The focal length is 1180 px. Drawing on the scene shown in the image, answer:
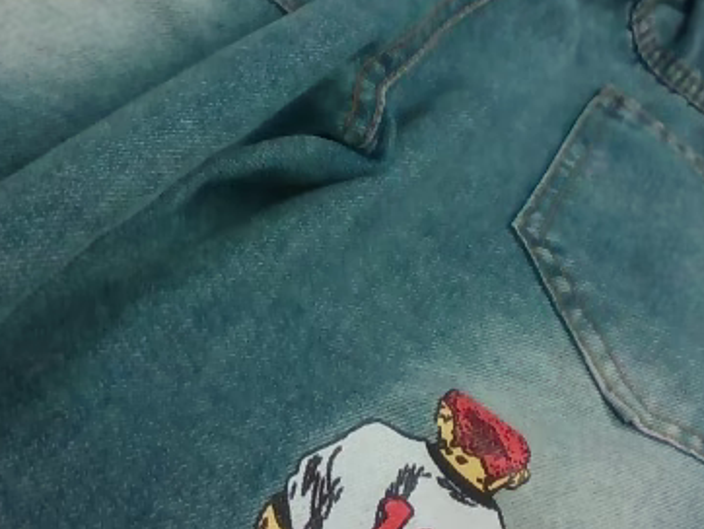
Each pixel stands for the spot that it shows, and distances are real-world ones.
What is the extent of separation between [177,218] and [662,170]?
0.681 feet

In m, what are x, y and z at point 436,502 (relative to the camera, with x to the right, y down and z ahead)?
(0.019, 0.053, 0.267)

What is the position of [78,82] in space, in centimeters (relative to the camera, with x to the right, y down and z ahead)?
(-6.6, -4.4, 28.3)

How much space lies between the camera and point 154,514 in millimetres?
223

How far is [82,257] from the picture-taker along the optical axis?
0.790 feet

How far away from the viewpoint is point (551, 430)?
11.90 inches

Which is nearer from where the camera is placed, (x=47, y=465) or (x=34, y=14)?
(x=47, y=465)

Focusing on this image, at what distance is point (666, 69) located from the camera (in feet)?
1.506

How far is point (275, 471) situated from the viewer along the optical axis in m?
0.246

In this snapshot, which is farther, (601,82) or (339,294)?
(601,82)

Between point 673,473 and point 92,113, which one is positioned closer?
point 92,113

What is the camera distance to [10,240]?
8.13 inches

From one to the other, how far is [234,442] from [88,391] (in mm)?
33

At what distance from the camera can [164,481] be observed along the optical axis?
0.228 meters

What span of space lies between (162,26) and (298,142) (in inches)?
2.41

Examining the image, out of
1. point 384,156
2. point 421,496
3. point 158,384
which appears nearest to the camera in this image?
point 158,384

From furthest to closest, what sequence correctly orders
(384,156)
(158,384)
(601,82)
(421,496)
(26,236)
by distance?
(601,82), (384,156), (421,496), (158,384), (26,236)

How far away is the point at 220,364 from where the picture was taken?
25.1cm

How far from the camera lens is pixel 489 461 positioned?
28.4 cm

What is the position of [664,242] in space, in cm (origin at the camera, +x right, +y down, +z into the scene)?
(9.7, -0.7, 38.3)

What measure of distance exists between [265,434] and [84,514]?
0.048 m

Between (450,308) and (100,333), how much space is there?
0.106m

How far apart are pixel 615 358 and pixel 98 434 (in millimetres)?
163
